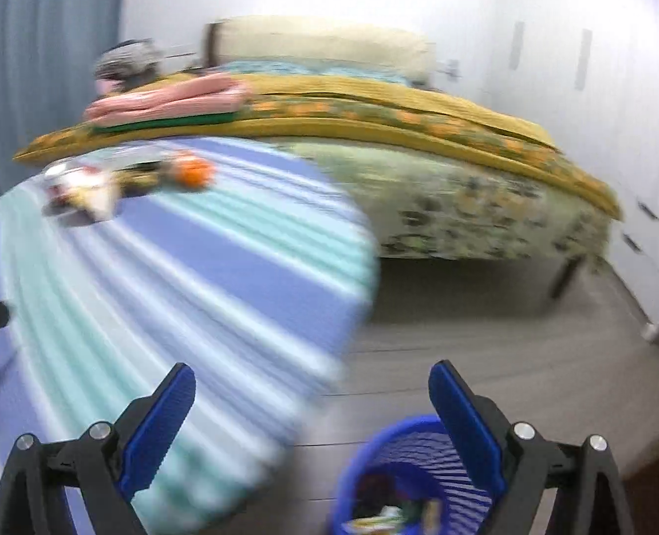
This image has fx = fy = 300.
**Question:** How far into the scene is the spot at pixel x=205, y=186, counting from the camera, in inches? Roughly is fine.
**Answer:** 13 inches.

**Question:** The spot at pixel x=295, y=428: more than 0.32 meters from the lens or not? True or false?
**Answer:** False.

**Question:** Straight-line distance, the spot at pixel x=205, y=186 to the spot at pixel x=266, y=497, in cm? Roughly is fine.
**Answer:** 54 centimeters.

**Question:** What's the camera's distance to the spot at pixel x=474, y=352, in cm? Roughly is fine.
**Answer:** 76 centimeters.

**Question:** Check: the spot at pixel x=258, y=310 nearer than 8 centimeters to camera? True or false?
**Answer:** False.

